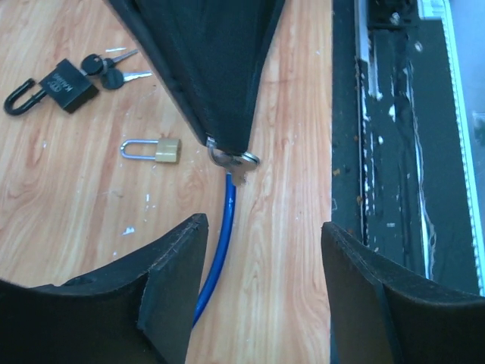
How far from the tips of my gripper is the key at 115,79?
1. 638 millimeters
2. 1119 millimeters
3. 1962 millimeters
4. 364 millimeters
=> 4
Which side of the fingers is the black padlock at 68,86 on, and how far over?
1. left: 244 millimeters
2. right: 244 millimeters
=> 1
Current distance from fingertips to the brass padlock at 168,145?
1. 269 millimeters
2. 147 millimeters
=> 1
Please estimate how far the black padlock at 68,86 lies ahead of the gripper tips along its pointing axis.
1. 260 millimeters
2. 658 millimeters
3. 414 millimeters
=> 1
